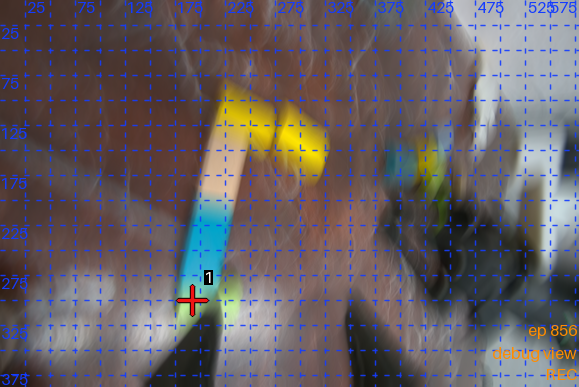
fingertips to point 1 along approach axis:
5.4 cm
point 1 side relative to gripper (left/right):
Left
